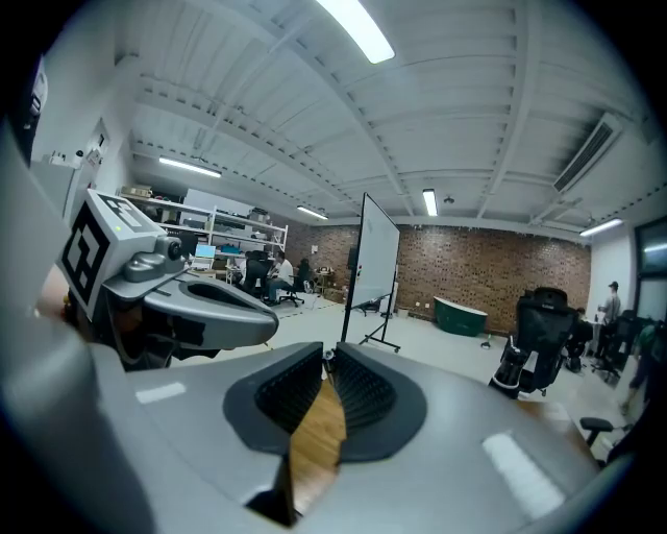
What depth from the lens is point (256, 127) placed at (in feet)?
5.613

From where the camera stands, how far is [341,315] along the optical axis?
3418 mm

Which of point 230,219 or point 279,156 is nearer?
point 279,156

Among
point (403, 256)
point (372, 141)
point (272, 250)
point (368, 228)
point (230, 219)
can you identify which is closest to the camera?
point (368, 228)

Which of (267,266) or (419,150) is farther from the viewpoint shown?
(267,266)

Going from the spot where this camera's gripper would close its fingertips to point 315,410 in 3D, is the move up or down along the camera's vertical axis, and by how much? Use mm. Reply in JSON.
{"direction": "down", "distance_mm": 403}

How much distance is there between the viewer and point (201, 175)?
283.2 centimetres

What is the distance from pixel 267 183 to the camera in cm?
355.2

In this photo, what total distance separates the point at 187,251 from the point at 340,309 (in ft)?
11.479

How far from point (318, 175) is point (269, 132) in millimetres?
1376

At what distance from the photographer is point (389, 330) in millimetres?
2863

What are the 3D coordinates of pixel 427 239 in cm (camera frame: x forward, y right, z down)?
(375.4, 250.9, -66.5)

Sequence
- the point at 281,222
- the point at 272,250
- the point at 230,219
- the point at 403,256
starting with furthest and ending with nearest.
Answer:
1. the point at 281,222
2. the point at 272,250
3. the point at 403,256
4. the point at 230,219

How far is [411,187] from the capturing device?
9.645 ft

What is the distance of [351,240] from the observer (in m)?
4.784

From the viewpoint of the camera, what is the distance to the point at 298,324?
103.29 inches

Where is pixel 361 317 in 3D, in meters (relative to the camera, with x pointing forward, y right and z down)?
(3.432, 0.649, 1.200)

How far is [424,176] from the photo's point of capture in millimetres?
2393

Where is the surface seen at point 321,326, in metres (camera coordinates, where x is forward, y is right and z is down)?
(2.680, -0.194, 1.107)

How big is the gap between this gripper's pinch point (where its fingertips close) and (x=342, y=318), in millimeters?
3322

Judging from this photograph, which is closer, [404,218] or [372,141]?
[372,141]

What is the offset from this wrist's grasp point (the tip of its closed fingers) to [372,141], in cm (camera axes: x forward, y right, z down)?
(156.9, 51.8, -162.3)

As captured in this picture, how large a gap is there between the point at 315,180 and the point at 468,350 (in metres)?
4.270

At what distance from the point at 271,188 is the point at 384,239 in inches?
140.31

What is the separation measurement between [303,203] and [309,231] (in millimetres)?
1257

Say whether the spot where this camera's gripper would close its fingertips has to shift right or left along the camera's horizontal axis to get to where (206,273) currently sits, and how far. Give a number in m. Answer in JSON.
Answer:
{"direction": "left", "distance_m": 1.931}

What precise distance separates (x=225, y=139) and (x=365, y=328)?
13.739 ft
